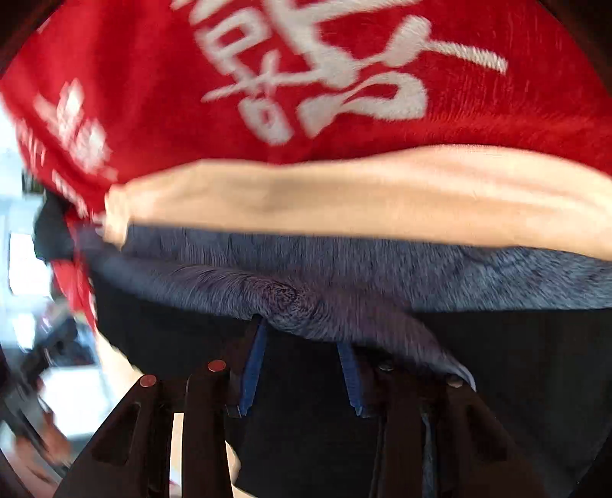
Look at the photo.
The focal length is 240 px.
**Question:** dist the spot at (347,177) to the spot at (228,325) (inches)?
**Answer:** 5.2 in

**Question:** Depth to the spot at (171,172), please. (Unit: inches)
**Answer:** 9.3 in

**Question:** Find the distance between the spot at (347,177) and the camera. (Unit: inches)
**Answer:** 4.8 in

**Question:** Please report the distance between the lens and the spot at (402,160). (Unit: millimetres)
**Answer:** 103 mm

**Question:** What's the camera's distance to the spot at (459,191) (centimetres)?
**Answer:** 9.2 cm

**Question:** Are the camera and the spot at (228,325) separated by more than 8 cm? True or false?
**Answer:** true

